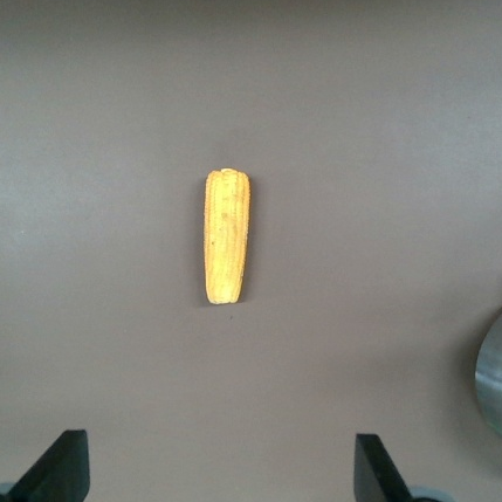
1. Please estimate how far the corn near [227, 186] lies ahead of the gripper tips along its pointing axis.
0.360 m
